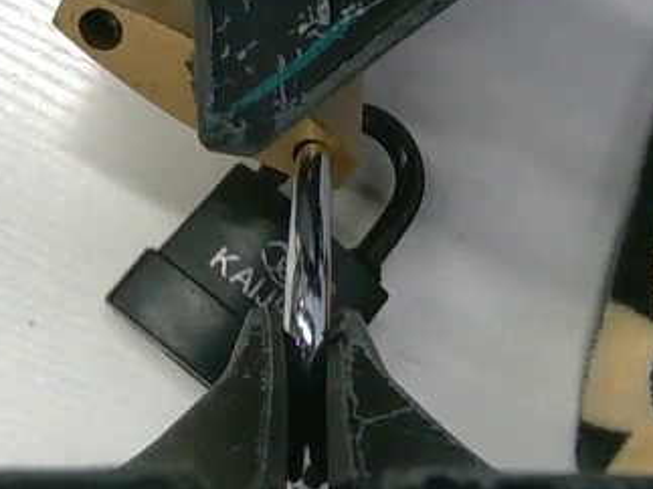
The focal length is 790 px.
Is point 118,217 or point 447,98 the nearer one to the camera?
point 118,217

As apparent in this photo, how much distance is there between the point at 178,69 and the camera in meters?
0.155

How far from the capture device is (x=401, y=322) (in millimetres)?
225

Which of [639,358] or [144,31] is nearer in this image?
[144,31]

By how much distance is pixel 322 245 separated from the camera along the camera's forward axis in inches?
5.46

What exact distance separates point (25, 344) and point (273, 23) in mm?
110

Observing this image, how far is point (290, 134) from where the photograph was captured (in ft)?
0.542

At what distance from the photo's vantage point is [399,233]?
0.210 meters

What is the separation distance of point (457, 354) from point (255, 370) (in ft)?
0.431

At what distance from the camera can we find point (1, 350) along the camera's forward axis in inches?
7.74

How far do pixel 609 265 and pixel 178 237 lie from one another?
13.5 cm

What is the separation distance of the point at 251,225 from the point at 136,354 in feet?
0.158

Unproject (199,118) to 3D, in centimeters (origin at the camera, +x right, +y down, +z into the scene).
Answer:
(-2.5, -2.5, 15.3)

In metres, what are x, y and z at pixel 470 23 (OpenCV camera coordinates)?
(0.043, -0.066, 0.236)

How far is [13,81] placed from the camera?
20.0cm

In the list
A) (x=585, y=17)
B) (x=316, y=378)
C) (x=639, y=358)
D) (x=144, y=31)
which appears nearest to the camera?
(x=316, y=378)

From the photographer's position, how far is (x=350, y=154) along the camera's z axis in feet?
0.548
